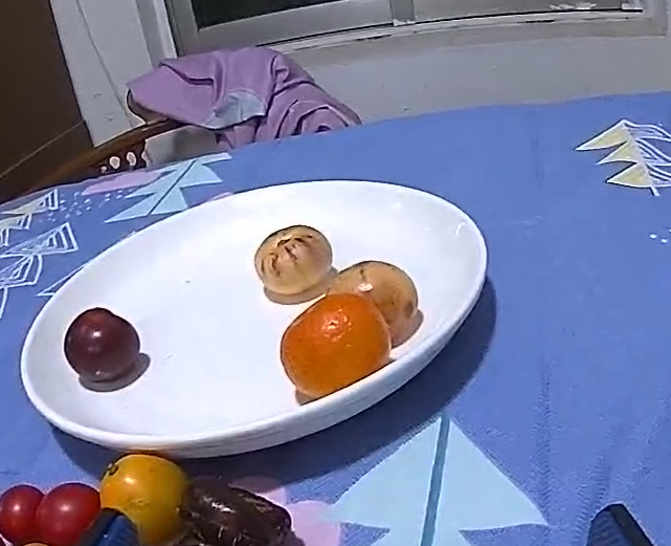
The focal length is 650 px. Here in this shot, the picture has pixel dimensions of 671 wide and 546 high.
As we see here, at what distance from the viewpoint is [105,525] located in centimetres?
10.0

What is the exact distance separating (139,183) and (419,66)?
0.900m

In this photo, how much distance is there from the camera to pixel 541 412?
0.849ft

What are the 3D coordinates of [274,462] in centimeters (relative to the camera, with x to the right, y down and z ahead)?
(-2.6, 7.9, 26.3)

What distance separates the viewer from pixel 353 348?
0.256 meters

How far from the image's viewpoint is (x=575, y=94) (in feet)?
4.300

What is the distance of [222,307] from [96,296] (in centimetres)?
8.6

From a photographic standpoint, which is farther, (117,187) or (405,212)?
(117,187)

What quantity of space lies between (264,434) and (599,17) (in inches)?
52.57

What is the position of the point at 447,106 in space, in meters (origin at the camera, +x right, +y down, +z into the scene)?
(0.244, -0.372, 1.386)

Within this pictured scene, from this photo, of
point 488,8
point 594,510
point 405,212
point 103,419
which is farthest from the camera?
point 488,8

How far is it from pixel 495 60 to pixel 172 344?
117.4 centimetres

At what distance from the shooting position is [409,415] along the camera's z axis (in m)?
0.274

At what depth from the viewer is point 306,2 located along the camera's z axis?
1463 millimetres

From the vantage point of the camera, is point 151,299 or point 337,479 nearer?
point 337,479

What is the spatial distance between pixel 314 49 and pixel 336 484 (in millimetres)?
1291

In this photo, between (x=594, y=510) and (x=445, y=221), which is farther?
(x=445, y=221)

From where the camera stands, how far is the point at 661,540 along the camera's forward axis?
0.188 meters

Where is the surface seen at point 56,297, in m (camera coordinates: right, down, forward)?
(-0.172, 0.012, 0.371)

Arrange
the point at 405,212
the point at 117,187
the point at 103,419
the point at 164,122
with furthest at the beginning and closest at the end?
the point at 164,122, the point at 117,187, the point at 405,212, the point at 103,419

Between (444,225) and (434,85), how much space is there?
109.1 centimetres

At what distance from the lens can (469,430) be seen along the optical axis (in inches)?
10.19

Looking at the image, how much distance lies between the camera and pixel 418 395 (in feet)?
0.933
